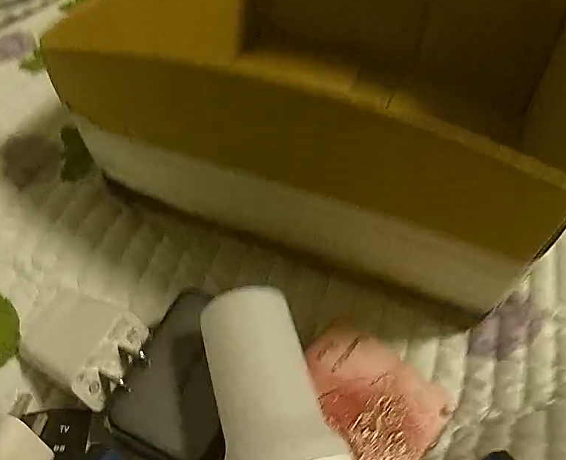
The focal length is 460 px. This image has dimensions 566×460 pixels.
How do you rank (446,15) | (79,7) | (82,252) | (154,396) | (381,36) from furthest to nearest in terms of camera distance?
(381,36) > (446,15) > (82,252) > (79,7) > (154,396)

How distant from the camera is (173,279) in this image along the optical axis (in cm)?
22.0

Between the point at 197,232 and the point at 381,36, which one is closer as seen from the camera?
the point at 197,232

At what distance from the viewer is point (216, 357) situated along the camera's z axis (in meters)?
0.144

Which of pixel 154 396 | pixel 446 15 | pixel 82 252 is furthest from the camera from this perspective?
pixel 446 15

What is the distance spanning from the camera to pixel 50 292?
204mm

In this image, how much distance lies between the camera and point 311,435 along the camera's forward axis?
11.9 centimetres

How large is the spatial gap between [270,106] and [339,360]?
102mm

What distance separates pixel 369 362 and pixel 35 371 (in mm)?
149

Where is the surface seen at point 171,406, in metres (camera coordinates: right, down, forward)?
(-0.041, 0.063, 0.155)

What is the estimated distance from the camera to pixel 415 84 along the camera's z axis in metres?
0.304

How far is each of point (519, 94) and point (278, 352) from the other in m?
0.251

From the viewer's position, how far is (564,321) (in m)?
0.193

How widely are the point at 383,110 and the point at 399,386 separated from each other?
11.1cm

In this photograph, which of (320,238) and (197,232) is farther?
(197,232)

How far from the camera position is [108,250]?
0.738 ft

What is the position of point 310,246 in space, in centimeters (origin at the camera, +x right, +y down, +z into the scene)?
(1.2, 0.7, 19.7)

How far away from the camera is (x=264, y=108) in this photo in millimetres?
145

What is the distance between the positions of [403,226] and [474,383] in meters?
0.087

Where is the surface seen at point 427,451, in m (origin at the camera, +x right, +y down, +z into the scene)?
(0.058, 0.086, 0.160)

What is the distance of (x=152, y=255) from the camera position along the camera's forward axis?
0.228 m

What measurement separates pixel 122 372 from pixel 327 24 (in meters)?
0.268
